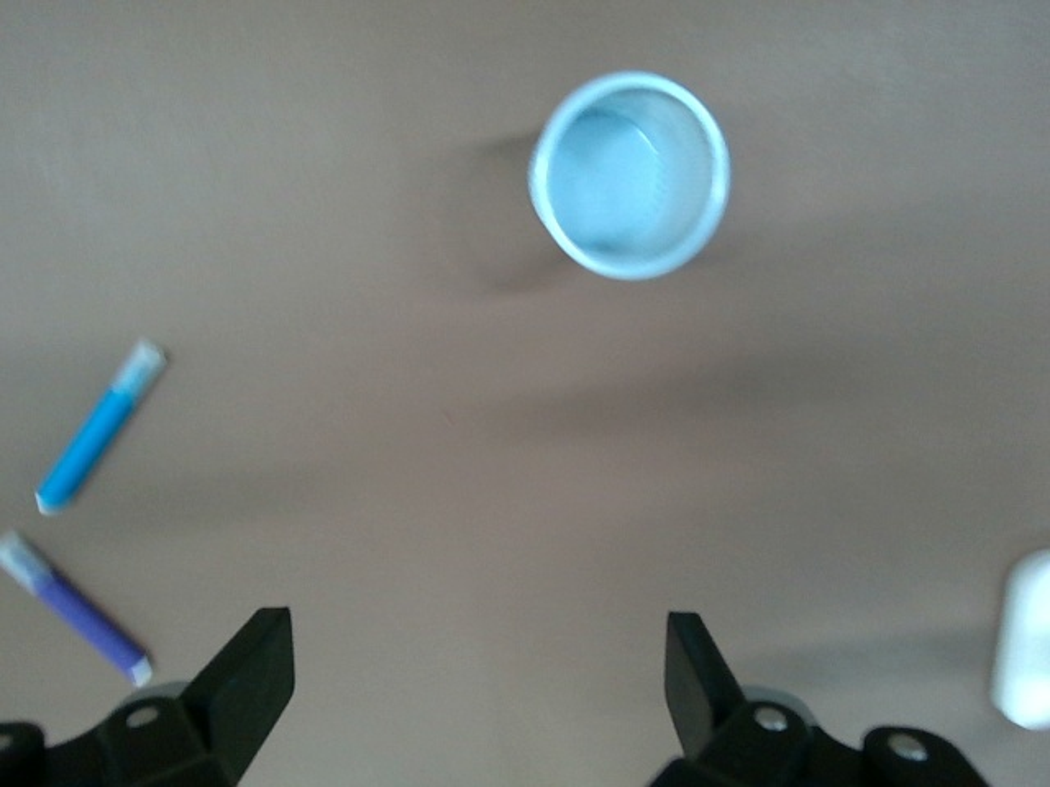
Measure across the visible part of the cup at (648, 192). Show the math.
Physical span ~ 9.4 cm
Opposite edges: (561, 105), (702, 246)
Span in pixels = sqrt((702 - 561)**2 + (246 - 105)**2) = 199 px
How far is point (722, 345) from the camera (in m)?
0.425
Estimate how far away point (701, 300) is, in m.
0.414
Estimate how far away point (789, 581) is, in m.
0.490
